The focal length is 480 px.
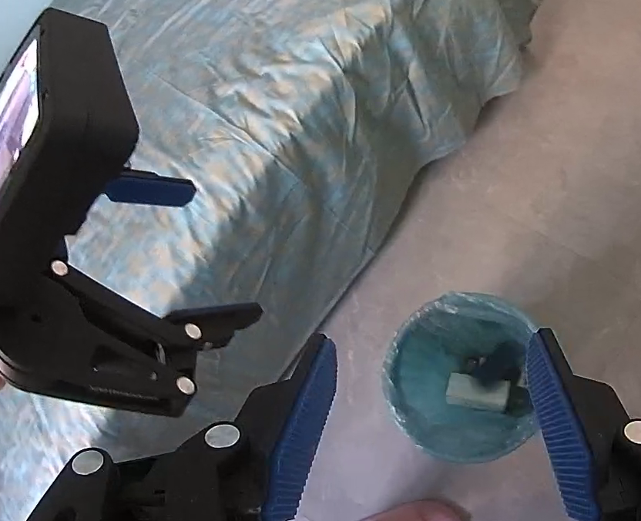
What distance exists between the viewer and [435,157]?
0.935m

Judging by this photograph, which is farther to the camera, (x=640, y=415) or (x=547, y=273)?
(x=547, y=273)

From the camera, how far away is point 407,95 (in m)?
0.784

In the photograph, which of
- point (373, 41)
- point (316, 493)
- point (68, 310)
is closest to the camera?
point (68, 310)

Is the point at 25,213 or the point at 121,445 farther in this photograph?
the point at 121,445

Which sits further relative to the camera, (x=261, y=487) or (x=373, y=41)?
(x=373, y=41)

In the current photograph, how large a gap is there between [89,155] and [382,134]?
2.411ft

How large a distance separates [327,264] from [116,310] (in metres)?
0.713

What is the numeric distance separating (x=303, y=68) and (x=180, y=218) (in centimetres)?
28.4

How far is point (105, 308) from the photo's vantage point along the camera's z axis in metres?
0.175

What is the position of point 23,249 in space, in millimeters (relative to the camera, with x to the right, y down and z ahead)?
(-88, -2, 120)

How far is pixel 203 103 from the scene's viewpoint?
734 millimetres

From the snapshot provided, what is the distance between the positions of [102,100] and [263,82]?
62.0 cm

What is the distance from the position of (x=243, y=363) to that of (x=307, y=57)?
0.528 m

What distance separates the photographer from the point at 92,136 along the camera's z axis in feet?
0.356

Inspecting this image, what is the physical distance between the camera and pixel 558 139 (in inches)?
35.51

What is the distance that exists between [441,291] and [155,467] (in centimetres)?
88.0

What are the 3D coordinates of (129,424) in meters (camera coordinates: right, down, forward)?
(-0.321, 0.262, 0.704)

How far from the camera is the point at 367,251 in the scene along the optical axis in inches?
37.20

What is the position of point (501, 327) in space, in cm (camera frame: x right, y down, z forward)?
(28.2, 11.0, 71.1)

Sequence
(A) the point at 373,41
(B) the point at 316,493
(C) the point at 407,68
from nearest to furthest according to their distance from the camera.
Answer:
(A) the point at 373,41 < (C) the point at 407,68 < (B) the point at 316,493

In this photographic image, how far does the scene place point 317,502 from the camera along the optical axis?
90.4cm

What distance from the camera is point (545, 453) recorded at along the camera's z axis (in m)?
0.744
